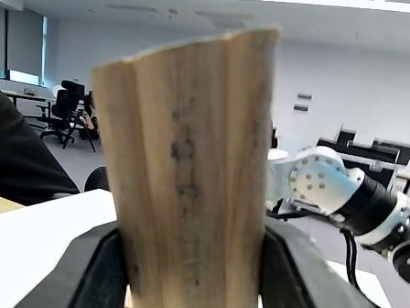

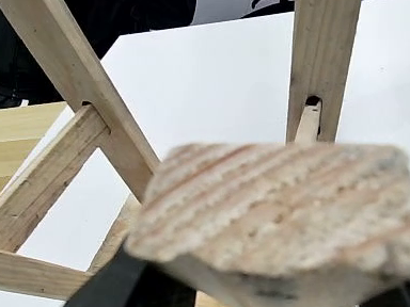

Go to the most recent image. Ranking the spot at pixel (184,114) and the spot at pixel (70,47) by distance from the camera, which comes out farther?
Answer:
spot at pixel (184,114)
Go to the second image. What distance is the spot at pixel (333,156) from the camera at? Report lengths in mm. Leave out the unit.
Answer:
62
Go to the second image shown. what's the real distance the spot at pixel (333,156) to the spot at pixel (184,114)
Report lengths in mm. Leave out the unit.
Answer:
391
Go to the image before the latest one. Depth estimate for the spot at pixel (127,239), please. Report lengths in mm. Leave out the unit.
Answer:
76
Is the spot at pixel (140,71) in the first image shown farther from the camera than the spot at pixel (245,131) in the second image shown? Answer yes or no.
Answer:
no
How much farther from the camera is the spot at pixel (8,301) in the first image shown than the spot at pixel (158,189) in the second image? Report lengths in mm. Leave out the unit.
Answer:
204
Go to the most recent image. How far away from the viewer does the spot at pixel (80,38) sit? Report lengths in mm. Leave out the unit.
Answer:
181
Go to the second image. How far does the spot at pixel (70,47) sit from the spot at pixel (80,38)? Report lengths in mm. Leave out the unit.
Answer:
7
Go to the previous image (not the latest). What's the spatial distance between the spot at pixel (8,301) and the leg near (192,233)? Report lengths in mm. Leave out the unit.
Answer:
329
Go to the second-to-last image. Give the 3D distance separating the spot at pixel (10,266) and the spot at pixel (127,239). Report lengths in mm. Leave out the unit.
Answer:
363
